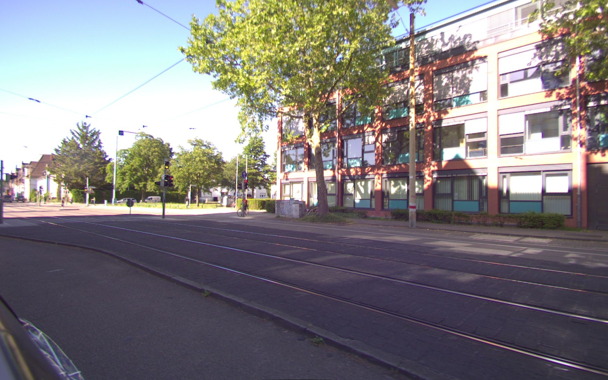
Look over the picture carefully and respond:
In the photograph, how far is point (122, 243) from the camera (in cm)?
963

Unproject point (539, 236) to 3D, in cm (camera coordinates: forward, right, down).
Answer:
(1339, 1016, 194)

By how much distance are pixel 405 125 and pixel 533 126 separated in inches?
284

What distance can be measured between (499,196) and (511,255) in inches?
440

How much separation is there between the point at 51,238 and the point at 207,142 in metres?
33.4

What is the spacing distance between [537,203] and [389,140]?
9637 mm

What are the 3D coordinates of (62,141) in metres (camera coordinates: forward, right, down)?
(68.12, -50.98, -9.93)

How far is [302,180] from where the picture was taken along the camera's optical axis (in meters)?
29.1

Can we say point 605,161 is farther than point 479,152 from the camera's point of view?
No

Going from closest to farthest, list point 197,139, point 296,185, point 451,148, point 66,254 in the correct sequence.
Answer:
point 66,254
point 451,148
point 296,185
point 197,139

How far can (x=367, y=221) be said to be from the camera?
2135 centimetres

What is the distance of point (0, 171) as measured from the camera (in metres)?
16.5

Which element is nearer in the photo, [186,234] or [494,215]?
[186,234]

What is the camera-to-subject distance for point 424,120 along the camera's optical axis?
21.0 metres

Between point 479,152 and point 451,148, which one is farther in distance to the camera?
point 451,148

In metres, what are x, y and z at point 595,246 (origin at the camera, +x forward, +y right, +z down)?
(10.90, 10.23, 1.94)

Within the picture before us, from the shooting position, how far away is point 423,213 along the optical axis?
19.6 m

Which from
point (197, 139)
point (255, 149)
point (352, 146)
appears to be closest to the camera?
point (352, 146)

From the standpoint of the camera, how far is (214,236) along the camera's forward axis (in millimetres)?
11885

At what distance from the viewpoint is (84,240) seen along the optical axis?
1023 cm

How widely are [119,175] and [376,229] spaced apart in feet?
177

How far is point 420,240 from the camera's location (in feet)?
40.2

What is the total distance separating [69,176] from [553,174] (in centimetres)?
7809
